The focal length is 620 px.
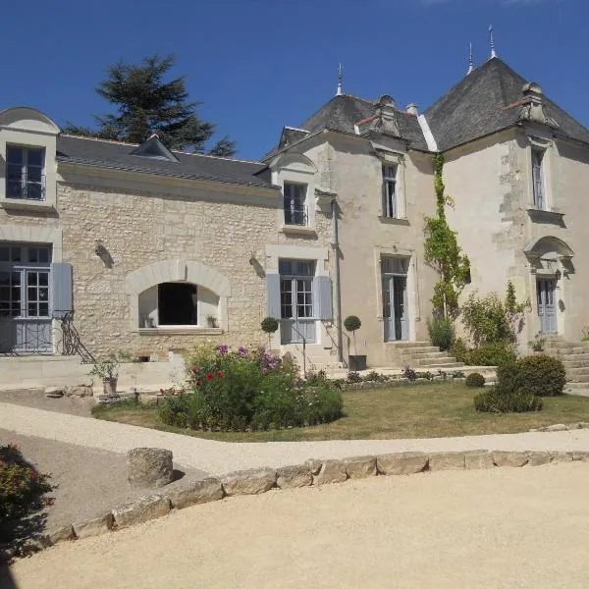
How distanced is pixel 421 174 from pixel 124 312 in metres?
9.16

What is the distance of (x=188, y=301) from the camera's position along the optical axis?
13.3 m

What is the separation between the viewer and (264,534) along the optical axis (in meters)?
4.25

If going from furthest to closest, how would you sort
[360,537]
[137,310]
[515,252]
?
[515,252] > [137,310] > [360,537]

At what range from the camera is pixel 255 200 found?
45.9ft

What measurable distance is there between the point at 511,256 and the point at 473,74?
6770 mm

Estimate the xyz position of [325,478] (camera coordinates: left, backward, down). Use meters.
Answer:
(-0.27, -5.43, 1.62)

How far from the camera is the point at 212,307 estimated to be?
1337cm

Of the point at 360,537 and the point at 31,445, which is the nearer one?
the point at 360,537

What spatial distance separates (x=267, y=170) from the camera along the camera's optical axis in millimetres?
14609

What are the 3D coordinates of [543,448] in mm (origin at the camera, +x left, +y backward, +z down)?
(-2621, -6516, 1618)

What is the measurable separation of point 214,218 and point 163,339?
2858mm

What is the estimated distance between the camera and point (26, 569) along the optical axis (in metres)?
3.95

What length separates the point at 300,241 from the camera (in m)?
14.5

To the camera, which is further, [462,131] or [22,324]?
[462,131]

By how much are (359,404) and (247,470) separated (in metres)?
4.85

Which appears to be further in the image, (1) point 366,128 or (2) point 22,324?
(1) point 366,128

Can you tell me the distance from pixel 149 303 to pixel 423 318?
292 inches

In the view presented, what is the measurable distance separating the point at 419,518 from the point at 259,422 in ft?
11.4

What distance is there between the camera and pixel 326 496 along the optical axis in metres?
5.08

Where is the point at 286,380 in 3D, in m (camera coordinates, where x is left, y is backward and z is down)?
(0.11, -8.45, 1.17)

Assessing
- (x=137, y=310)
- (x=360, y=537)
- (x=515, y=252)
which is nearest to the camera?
(x=360, y=537)

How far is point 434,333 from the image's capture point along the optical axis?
637 inches
